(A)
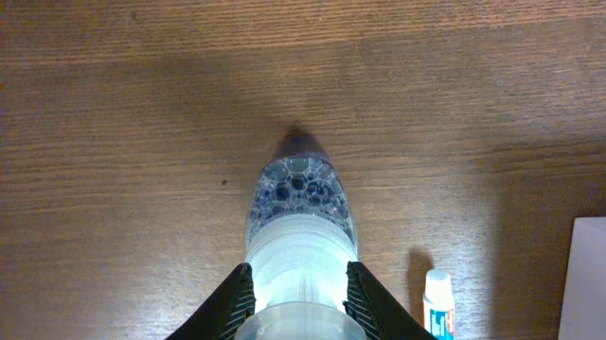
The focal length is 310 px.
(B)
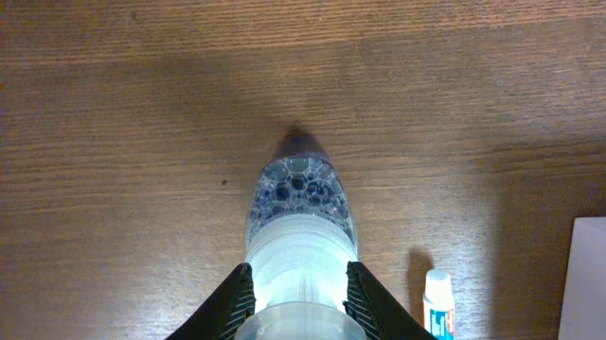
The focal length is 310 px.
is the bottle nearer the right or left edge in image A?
right
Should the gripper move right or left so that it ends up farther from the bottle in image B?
left
